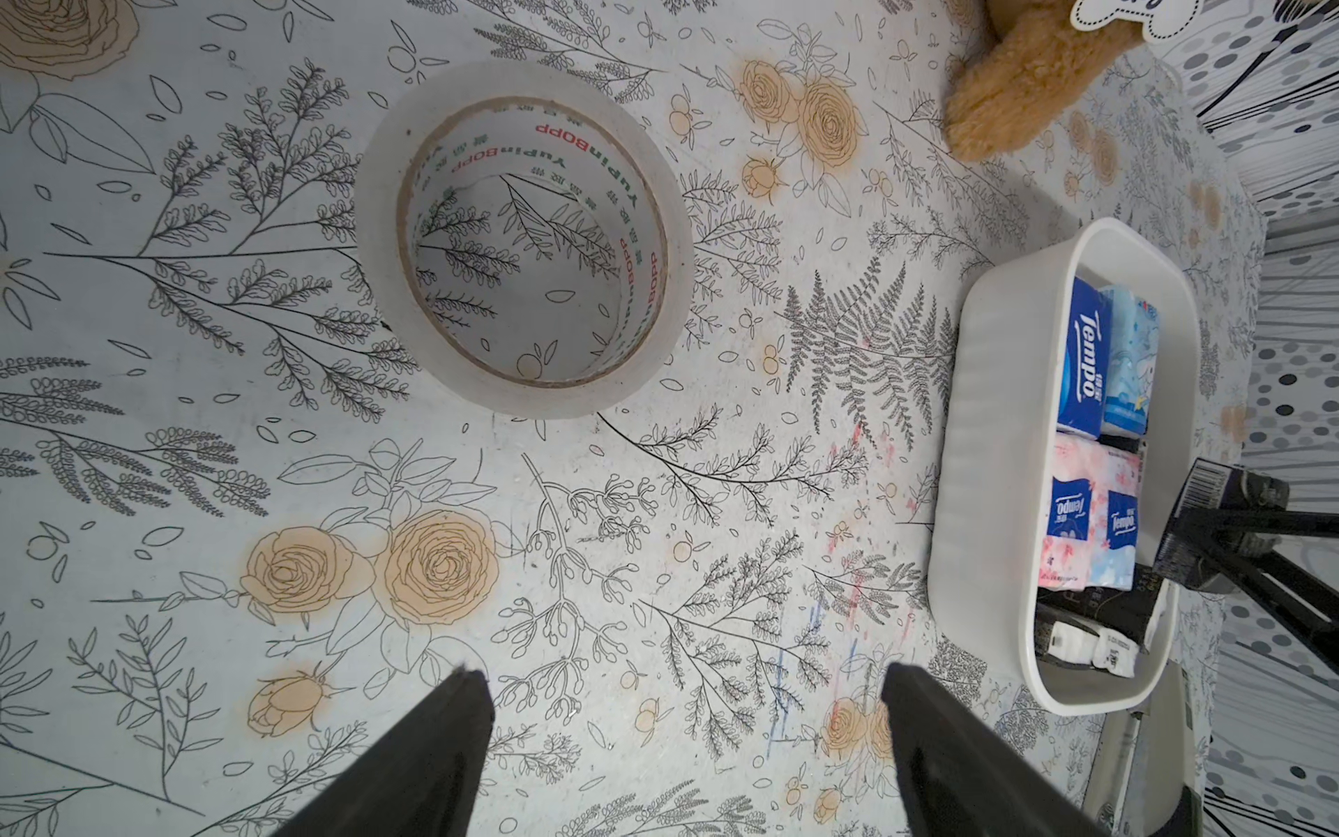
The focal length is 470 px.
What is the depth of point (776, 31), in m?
0.231
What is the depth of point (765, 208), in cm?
23.0
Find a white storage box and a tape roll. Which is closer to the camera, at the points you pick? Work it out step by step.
White storage box: pixel (1015, 312), depth: about 25.4 cm
Tape roll: pixel (527, 242), depth: about 18.1 cm
Compare the depths: 18.1 < 25.4
Answer: tape roll
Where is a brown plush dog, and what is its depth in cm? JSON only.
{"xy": [1048, 59], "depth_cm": 24.9}
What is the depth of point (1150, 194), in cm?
40.9
